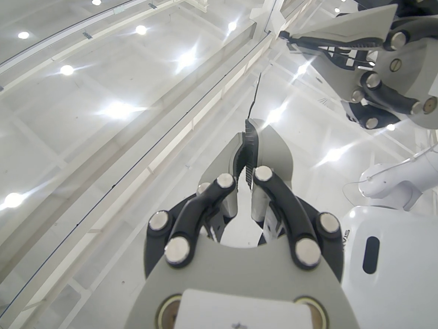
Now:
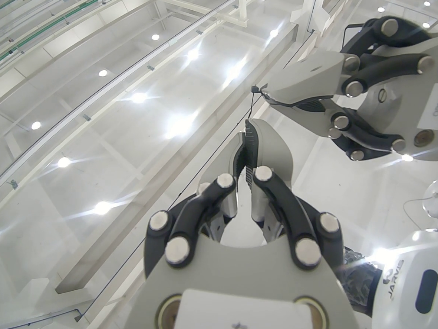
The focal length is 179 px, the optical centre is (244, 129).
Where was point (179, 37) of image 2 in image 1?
[128, 6]
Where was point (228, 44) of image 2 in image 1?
[183, 27]
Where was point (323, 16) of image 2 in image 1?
[280, 20]
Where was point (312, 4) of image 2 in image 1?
[271, 6]
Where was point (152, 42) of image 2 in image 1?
[92, 7]
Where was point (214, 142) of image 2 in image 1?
[159, 130]
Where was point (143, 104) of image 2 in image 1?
[72, 78]
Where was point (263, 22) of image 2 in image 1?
[223, 12]
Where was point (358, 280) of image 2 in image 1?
hidden
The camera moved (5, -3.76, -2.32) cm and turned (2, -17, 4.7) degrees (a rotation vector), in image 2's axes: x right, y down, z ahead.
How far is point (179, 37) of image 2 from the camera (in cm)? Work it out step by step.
In image 1: (128, 6)
Lens distortion: too large to triangulate
Estimated depth ≈ 384.6 cm
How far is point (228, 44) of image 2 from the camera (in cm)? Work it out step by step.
In image 1: (183, 27)
Lens distortion: small
Corrected for the turn = (183, 27) rotated by (-2, 17, -4.7) degrees = (232, 44)
Shift in x = 232 − 228 = 4 px, too small to triangulate
Estimated depth ≈ 432.1 cm
